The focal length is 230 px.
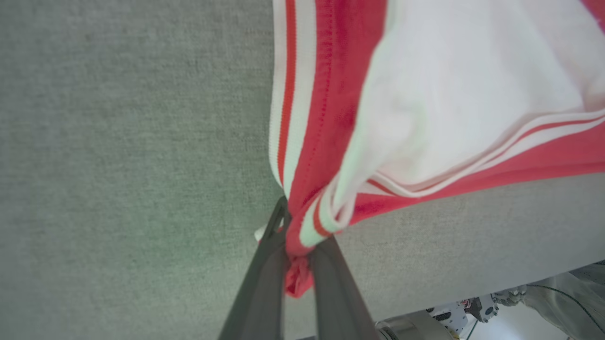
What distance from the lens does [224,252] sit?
0.128 meters

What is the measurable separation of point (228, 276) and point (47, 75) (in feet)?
0.408

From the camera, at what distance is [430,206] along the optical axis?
140 mm

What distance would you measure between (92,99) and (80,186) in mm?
40

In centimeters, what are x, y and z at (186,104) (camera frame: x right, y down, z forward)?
(-5.0, -2.7, 10.1)

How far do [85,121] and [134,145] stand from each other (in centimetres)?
2.0

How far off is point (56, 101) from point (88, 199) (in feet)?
0.144

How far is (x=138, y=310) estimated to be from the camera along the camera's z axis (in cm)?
12.8

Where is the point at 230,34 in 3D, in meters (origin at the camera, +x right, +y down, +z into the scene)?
(-0.029, -0.054, 0.095)

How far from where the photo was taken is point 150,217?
0.113m

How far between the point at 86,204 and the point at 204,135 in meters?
0.064

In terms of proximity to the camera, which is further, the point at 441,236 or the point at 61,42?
the point at 441,236

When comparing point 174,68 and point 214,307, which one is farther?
point 214,307

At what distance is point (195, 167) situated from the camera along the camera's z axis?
110mm

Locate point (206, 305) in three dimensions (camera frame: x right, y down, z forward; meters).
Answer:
(-0.057, 0.083, 0.137)

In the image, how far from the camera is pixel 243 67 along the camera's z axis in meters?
0.099

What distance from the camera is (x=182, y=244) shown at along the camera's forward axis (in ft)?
0.399

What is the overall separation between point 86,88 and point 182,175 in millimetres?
51

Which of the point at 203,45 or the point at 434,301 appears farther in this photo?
the point at 434,301

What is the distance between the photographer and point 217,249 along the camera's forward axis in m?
0.127

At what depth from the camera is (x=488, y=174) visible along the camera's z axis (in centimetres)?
12.9
